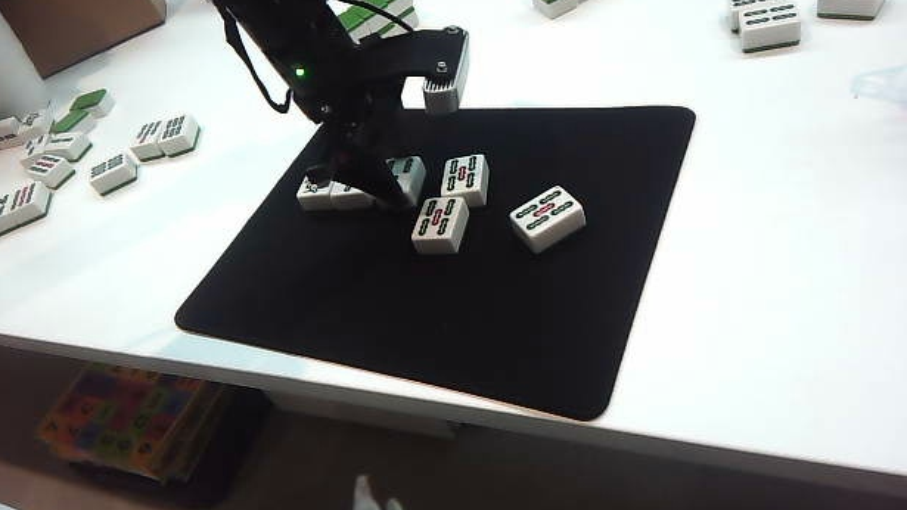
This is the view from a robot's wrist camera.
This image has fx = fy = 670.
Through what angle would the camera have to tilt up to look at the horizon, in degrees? 44
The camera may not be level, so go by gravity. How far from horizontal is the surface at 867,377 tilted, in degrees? 0
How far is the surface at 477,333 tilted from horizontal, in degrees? 1
